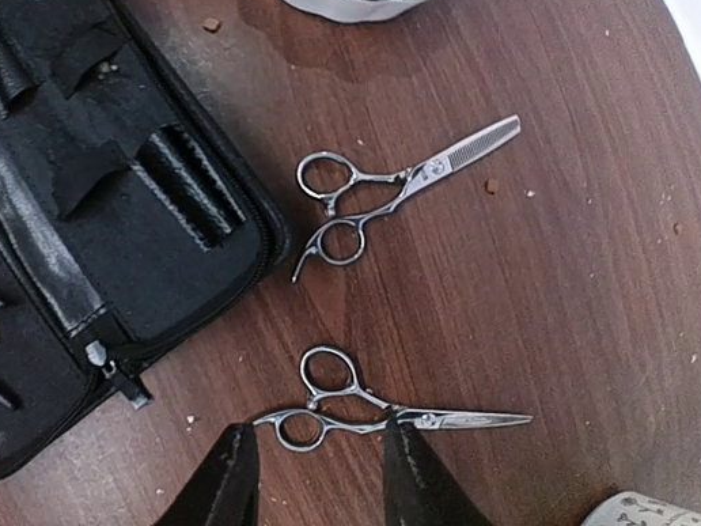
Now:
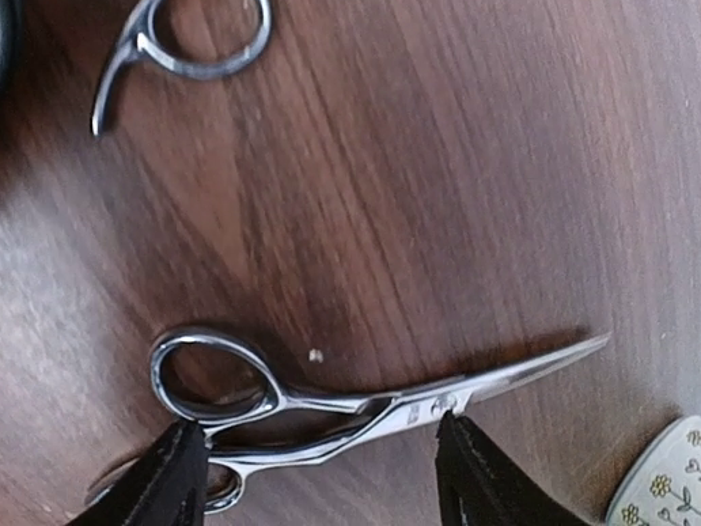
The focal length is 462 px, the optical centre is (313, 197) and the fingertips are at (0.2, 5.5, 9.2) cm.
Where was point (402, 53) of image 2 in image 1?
[416, 258]
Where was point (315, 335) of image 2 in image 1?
[370, 379]
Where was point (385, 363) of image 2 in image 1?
[400, 396]
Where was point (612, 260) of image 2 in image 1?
[535, 365]
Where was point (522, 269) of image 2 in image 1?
[474, 363]
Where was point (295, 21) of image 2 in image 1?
[373, 244]
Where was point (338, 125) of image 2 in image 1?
[387, 288]
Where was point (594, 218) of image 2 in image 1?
[519, 340]
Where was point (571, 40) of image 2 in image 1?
[504, 248]
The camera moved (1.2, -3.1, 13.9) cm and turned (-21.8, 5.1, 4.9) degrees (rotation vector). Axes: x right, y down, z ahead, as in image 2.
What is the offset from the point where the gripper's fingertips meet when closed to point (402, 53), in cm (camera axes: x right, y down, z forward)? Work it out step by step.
Match in image 1: (416, 258)
Lens distortion: too large to triangulate
Depth ≈ 10.0 cm
Right of the camera ≈ 2.0 cm
Down from the camera ≈ -3.3 cm
From the fingertips = (right, down, depth) - fingertips = (2.0, -3.3, 10.0) - (0.2, 5.5, 9.2) = (1.8, -8.8, 0.8) cm
Between the fingers? no
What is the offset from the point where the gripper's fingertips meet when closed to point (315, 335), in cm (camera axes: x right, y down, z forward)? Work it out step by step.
Match in image 1: (370, 379)
Lens distortion: too large to triangulate
Depth ≈ 10.5 cm
Right of the camera = (x - centre x) · depth / focal length = (315 - 313) · 10.5 / 462 = 0.0 cm
Down from the camera = (y - centre y) · depth / focal length = (335 - 197) · 10.5 / 462 = 3.1 cm
From the fingertips = (right, down, depth) - fingertips = (0.0, 3.1, 10.5) - (0.2, 5.5, 9.2) = (-0.2, -2.4, 1.3) cm
Between the fingers? no
